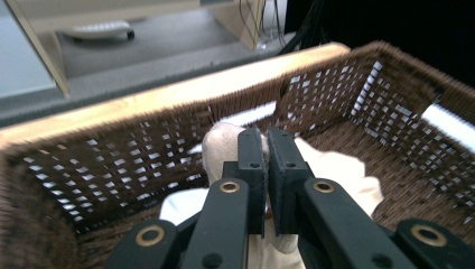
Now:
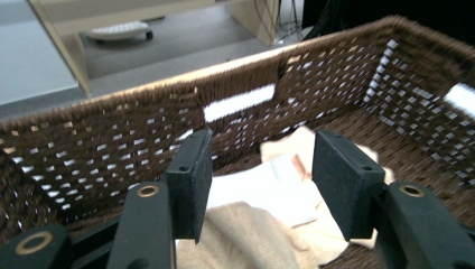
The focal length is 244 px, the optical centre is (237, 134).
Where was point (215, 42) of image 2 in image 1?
[199, 44]
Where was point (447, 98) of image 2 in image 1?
[423, 116]
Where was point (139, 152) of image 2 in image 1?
[153, 166]
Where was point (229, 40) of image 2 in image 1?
[212, 43]
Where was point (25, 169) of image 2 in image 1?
[47, 185]
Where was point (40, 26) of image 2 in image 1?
[15, 22]
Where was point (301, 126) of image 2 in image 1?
[297, 137]
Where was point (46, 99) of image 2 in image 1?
[19, 99]
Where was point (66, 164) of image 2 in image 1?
[86, 178]
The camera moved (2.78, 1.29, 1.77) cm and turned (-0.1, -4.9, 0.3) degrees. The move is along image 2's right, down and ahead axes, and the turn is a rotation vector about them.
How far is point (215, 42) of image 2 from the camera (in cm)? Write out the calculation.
Same point in image 1: (199, 44)
Lens distortion: small
With the camera's turn undone = (199, 44) rotated by (0.1, 4.9, -0.3) degrees = (220, 45)
Disparity in x = 220 − 215 = 5 px, too small to triangulate
Estimated depth ≈ 173.0 cm
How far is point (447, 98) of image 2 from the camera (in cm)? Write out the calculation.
Same point in image 1: (423, 116)
Lens distortion: small
With the camera's turn undone = (423, 116) rotated by (0.1, 4.9, -0.3) degrees = (458, 113)
Disparity in y = 113 − 98 = 15 px
Pixels from centre = 113 − 134 = -21 px
Depth = (focal length × move down − pixels from centre × move ahead) / disparity = (244 × 1.29 − (-21) × 1.77) / 15 = (314.76 − (-37.17)) / 15 = 351.93 / 15 = 23.5 cm
